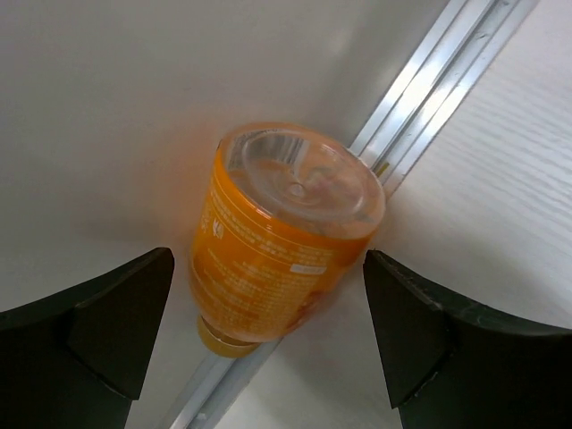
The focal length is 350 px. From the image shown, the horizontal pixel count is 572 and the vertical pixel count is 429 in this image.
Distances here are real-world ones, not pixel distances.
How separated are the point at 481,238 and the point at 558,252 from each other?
0.93 inches

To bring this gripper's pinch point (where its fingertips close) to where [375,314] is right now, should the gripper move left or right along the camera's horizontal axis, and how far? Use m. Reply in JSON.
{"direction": "right", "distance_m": 0.041}

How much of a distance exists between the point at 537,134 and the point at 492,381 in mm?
104

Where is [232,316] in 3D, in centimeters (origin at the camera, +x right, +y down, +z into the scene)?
(-1.7, 3.7, 13.2)

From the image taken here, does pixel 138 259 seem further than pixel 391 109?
No

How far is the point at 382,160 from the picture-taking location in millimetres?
157

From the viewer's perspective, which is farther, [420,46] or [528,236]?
[420,46]

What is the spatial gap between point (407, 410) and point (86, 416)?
0.09 m

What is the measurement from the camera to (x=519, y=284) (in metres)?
0.13

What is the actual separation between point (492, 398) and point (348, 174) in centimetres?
9.0

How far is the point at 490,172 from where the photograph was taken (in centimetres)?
13.2

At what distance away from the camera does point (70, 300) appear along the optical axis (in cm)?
8.9

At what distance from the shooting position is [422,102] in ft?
0.49

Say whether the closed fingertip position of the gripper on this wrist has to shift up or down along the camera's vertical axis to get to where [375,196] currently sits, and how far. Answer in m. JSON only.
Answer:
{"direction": "up", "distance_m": 0.025}

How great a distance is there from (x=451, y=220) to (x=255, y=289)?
82 millimetres

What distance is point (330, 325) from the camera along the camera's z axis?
164 mm

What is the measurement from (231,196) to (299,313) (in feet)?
0.18

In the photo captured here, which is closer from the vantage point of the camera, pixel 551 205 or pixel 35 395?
pixel 35 395

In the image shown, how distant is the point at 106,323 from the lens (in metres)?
0.10

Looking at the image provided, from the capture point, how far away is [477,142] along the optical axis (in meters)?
0.13

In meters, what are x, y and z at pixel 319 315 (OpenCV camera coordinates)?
(0.019, 0.046, 0.167)

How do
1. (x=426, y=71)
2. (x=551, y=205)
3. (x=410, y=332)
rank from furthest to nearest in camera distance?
(x=426, y=71)
(x=551, y=205)
(x=410, y=332)

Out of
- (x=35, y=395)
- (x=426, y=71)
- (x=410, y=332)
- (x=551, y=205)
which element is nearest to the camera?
(x=35, y=395)

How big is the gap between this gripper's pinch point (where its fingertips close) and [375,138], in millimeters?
73

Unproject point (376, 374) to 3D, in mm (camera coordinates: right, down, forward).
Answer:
(43, 68, 153)

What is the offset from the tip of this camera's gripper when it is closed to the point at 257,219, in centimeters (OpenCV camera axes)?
(-0.1, -1.6, -4.1)

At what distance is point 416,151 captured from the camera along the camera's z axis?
14.7cm
